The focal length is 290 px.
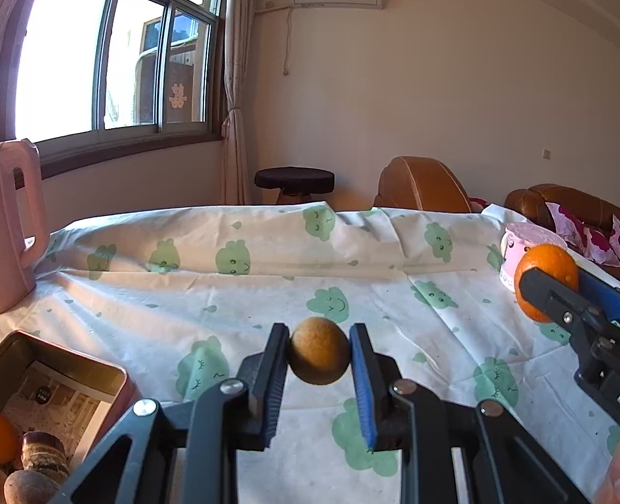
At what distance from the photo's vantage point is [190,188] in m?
1.859

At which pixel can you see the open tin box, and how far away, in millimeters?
[112,375], 143 millimeters

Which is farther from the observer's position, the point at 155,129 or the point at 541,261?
the point at 155,129

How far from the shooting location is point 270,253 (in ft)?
1.170

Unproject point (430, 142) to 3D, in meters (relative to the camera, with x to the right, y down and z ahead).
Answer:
(1.019, -0.942, 2.187)

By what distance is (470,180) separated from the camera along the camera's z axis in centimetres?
223.4

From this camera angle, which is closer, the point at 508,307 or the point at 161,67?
the point at 508,307

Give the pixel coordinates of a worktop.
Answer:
(280,295)

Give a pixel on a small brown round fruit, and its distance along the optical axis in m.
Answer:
(320, 357), 0.102 m

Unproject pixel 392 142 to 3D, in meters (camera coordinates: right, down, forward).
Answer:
(0.690, -0.929, 2.260)

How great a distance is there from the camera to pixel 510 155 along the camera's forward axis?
2.051m

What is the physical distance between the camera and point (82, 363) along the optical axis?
0.471 feet

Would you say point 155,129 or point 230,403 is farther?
point 155,129

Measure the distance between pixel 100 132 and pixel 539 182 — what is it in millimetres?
3368

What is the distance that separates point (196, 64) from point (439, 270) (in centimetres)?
232.3

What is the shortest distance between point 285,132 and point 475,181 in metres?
1.747

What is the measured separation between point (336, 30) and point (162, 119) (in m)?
1.625

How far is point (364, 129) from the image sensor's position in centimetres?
226.3

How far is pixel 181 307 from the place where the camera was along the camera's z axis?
0.896 ft

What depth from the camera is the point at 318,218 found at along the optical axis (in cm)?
39.2
